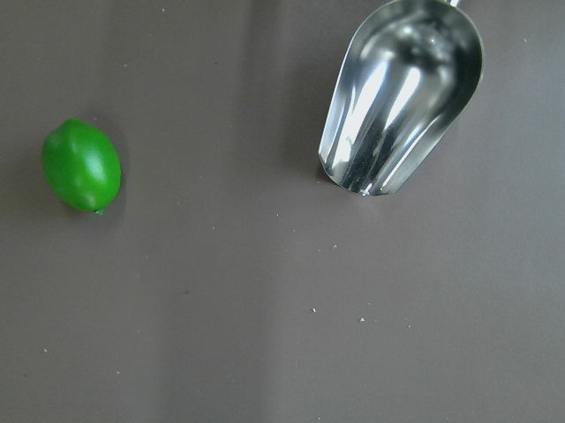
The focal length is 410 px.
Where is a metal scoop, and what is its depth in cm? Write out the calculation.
Location: (410, 72)
Edge pixels: (341, 65), (453, 121)
Size in pixels = sqrt((453 - 341)^2 + (121 - 65)^2) = 125 px
Actual size ≈ 9.2 cm
Distance from the camera = focal length * actual size / size in pixels = 410 * 9.2 / 125 = 30.2 cm
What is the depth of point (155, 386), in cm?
33.8
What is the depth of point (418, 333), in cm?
32.7
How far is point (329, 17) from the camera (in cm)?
33.9
